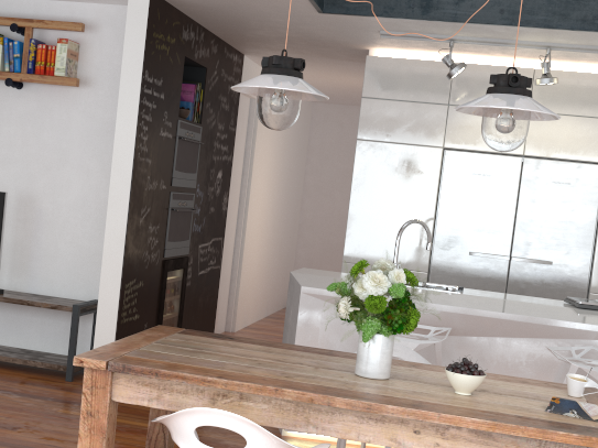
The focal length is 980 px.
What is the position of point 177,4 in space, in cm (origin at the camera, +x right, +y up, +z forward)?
(-79, 142, 634)

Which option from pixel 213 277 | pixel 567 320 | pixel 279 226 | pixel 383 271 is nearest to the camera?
pixel 383 271

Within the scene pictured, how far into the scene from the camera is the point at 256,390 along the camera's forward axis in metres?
3.22

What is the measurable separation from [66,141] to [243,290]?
127 inches

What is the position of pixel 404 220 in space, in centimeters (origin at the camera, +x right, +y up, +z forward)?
(77, 2, 722)

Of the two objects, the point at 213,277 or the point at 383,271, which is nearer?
the point at 383,271

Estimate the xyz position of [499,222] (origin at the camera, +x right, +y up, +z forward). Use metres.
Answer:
(1.44, 0.01, 7.11)

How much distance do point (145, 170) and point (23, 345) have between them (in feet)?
5.24

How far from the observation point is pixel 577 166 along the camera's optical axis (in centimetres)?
701

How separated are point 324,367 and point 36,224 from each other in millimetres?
3580

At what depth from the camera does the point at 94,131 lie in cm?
661

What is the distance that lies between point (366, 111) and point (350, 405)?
14.2 ft

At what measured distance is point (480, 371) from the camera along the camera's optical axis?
3.46 m

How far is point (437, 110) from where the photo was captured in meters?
7.17

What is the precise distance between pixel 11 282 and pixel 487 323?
11.0 feet

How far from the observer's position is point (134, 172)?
6.02 m

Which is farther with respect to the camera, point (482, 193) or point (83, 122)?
point (482, 193)

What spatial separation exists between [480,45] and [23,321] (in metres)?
3.67

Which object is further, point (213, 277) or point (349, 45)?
point (213, 277)

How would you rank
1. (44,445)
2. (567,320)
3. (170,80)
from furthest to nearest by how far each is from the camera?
(170,80) → (567,320) → (44,445)

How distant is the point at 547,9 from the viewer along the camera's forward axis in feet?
19.2

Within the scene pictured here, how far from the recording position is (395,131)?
7219mm

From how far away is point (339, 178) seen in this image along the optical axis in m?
11.9
